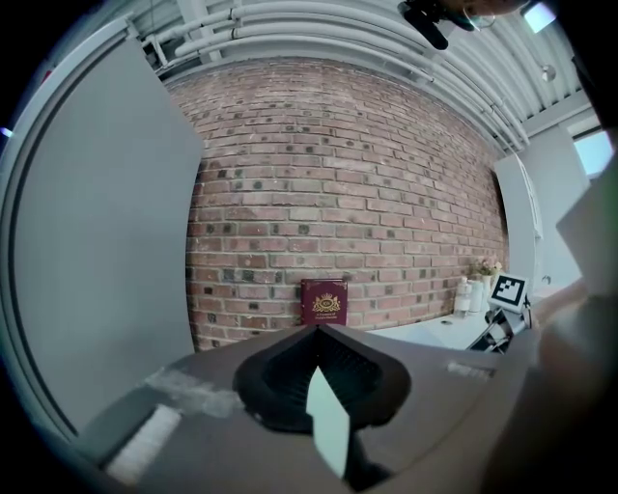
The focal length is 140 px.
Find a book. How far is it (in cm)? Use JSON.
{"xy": [323, 297], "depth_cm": 47.0}
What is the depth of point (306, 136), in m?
0.544
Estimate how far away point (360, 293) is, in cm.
53.3
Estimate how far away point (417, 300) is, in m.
0.556
